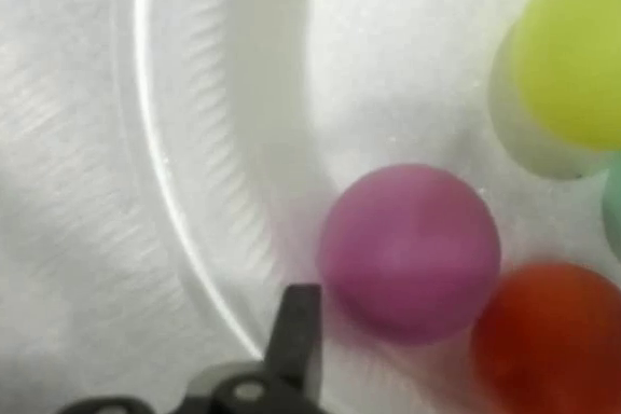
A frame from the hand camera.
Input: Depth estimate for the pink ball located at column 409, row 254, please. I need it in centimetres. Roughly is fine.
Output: It's about 15 centimetres away.
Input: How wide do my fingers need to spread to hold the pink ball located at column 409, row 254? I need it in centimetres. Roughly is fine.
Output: Somewhere near 4 centimetres.
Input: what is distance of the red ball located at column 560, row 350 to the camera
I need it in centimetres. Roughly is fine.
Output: It's roughly 16 centimetres from the lens.
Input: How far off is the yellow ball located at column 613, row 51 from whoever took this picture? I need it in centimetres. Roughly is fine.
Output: 15 centimetres, roughly.
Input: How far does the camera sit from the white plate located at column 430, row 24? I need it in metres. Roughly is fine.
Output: 0.18 metres, roughly.
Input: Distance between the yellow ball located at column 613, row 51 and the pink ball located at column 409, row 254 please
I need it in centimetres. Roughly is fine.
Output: Straight line: 6 centimetres.
